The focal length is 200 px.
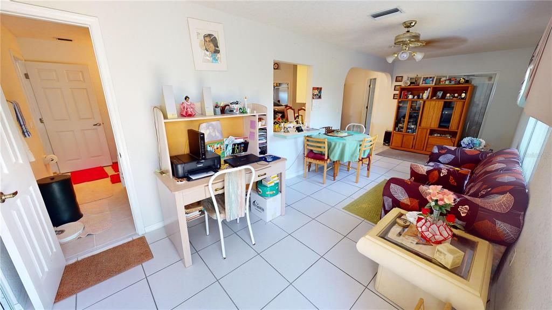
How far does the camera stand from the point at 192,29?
2055mm

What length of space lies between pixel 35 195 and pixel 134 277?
972mm

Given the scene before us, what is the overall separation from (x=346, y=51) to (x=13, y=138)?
14.6 ft

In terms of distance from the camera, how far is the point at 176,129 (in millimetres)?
2141

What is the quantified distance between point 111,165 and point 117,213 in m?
2.33

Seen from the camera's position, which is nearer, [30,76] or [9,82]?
[9,82]

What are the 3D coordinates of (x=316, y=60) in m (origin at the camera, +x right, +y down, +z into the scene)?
(0.67, -1.57, 3.36)

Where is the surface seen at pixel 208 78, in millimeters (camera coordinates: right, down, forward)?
(-753, -853, 2270)

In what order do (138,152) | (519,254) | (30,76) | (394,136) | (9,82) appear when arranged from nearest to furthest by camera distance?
(519,254) → (138,152) → (9,82) → (30,76) → (394,136)

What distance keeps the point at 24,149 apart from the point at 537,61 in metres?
3.65

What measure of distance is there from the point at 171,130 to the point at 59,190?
57.8 inches

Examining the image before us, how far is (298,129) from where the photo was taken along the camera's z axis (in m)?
3.34

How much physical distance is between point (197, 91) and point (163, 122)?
25.8 inches

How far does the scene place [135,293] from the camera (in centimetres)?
156

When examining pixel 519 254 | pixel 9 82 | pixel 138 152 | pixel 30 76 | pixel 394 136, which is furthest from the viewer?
pixel 394 136

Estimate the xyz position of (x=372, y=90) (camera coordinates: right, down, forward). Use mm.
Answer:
(2885, -1929, 6031)

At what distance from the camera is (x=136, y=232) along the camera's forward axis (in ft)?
7.28

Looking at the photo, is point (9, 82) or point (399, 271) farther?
point (9, 82)

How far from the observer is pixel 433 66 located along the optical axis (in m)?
4.77

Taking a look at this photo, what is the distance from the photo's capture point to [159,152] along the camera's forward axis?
2.06 meters

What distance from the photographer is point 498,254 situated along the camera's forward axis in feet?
4.80

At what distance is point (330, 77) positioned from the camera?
147 inches
